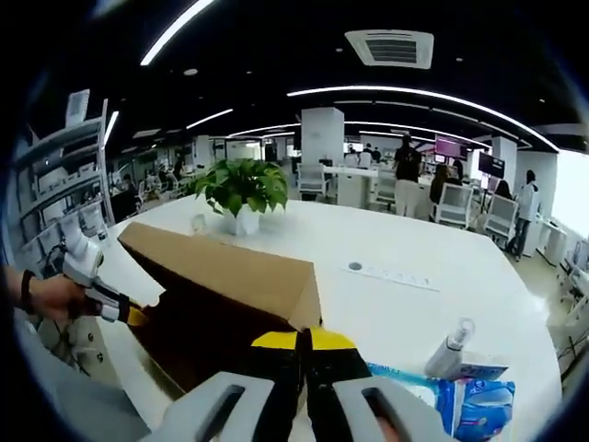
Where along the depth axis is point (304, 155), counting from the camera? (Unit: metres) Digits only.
5.367
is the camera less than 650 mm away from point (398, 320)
yes
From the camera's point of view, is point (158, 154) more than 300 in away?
no
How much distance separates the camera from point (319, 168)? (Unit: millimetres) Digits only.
3218
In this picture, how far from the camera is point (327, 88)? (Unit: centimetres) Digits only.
322.0
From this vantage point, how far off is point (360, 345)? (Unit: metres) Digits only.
0.295
